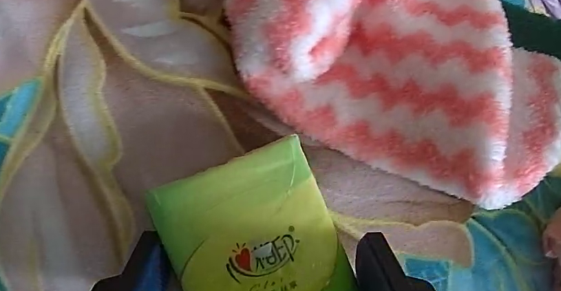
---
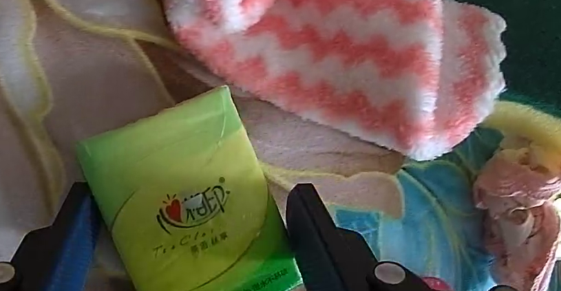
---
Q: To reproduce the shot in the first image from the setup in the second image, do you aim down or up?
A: up
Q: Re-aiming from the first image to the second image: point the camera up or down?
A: down
